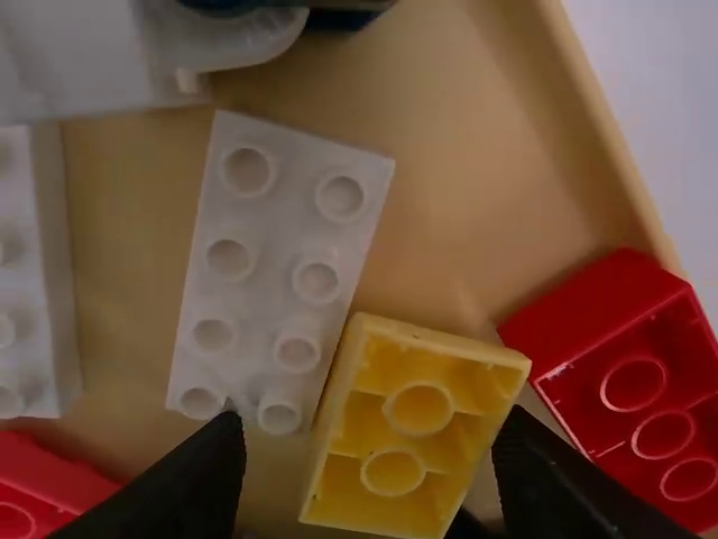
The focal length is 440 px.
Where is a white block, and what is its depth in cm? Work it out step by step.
Pixel: (269, 264)
Opposite edges: (231, 404), (306, 134)
Size in pixels = √((306 - 231)² + (404 - 134)²) = 280 px
Actual size ≈ 5.6 cm
Distance from the camera = focal length × actual size / size in pixels = 440 × 5.6 / 280 = 8.8 cm
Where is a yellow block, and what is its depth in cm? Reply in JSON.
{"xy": [395, 471], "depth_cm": 8.5}
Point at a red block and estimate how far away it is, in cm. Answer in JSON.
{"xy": [674, 393], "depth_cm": 8.6}
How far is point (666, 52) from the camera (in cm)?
8.1
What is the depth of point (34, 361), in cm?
8.5
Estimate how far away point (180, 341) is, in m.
0.087
